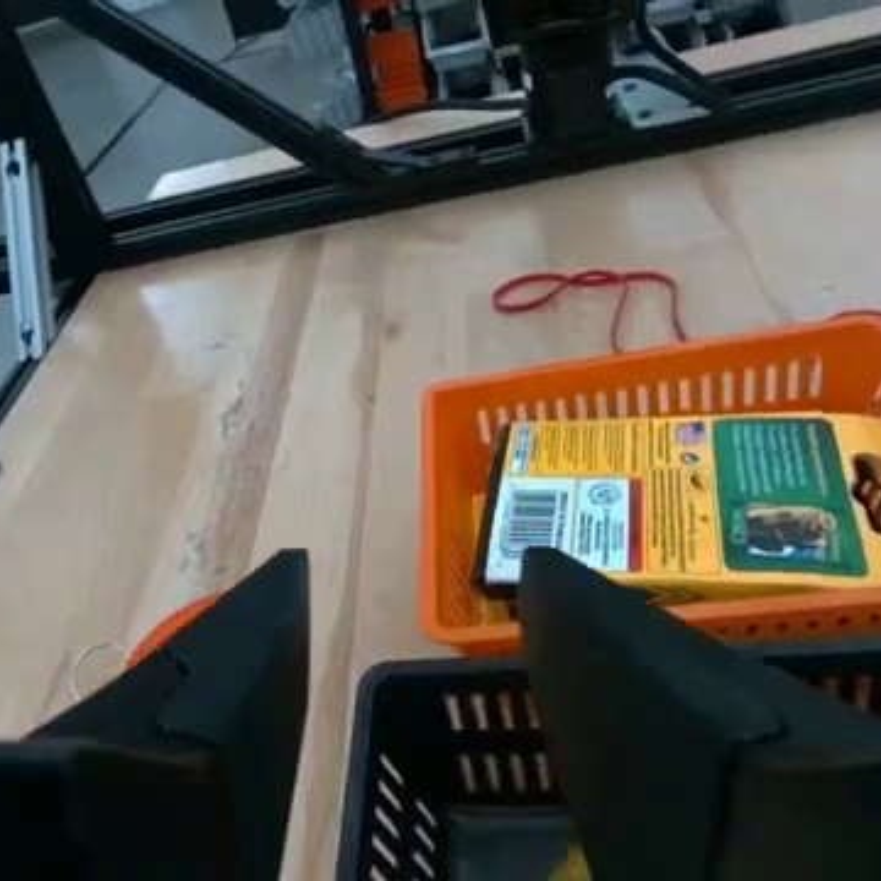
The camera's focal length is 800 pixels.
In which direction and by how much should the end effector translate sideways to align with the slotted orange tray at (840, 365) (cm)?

15.7 cm right

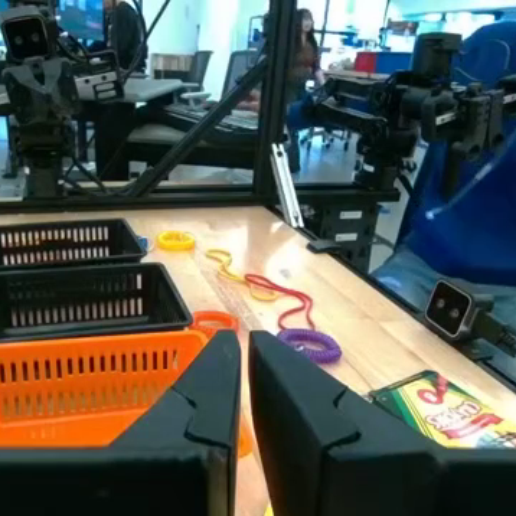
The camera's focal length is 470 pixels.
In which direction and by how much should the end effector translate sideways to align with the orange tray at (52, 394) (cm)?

10.6 cm left

